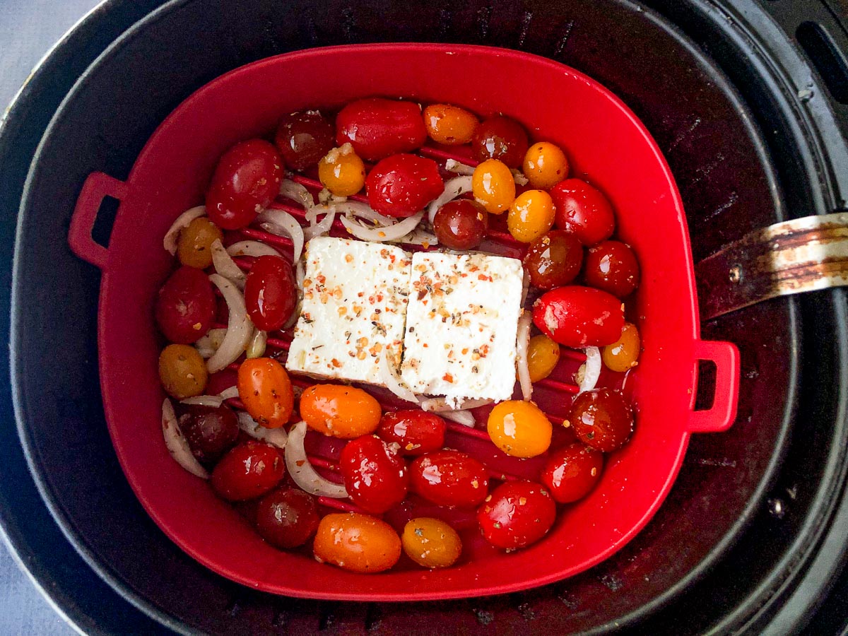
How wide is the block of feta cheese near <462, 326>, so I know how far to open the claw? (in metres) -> 0.053 m
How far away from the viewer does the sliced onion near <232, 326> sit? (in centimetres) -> 29.8 cm
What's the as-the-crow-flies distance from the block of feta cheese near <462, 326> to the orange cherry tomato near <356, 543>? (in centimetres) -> 8.2 cm
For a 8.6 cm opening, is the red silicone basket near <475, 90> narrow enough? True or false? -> false
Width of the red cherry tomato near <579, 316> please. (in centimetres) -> 2.1 cm
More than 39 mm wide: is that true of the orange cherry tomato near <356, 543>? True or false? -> false
